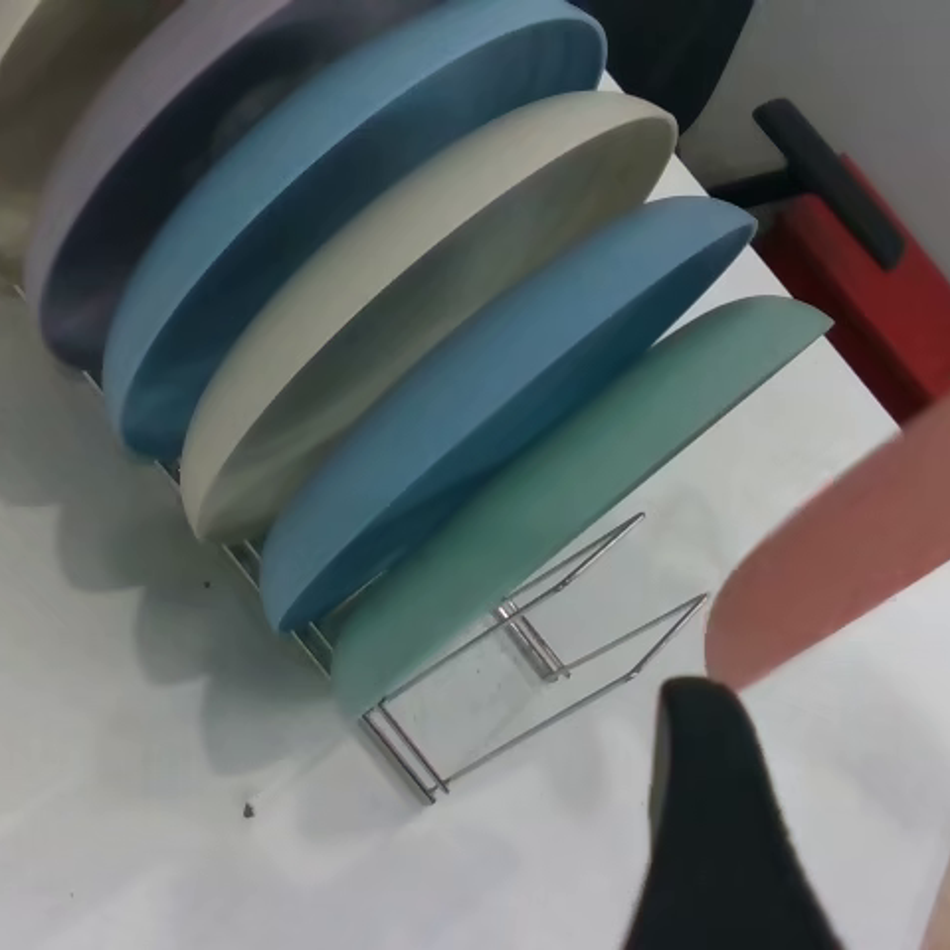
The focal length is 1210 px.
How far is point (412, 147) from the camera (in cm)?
30.0
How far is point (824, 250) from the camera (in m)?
1.797
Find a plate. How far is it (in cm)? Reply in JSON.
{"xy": [477, 202], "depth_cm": 27.4}
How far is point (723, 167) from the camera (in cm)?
185.7
